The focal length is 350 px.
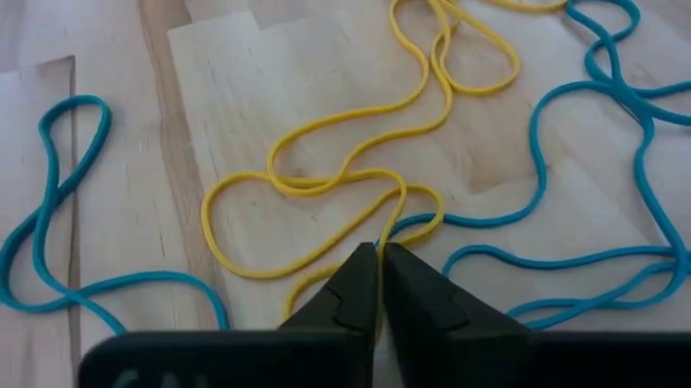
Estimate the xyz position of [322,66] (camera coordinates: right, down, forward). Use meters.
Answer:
(-0.012, -0.059, 0.157)

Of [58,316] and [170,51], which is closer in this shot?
[58,316]

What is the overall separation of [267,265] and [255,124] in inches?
2.38

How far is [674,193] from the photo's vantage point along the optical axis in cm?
12.0

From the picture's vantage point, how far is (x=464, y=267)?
10.9cm

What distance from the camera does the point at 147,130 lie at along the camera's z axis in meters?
0.142

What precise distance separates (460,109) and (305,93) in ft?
0.214

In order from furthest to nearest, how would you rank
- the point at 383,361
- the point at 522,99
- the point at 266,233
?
the point at 522,99 → the point at 266,233 → the point at 383,361

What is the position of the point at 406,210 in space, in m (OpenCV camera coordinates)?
(0.020, 0.005, 0.120)

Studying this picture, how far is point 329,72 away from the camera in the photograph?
0.508ft

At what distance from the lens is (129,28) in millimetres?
176

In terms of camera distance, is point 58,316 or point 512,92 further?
point 512,92

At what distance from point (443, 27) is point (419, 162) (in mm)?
81

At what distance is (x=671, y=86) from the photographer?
141mm

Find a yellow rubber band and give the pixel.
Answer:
(324, 183)

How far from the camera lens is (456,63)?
0.509 ft

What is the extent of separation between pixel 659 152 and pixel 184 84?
0.633 ft

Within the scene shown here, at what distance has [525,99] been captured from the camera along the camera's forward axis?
14.3cm
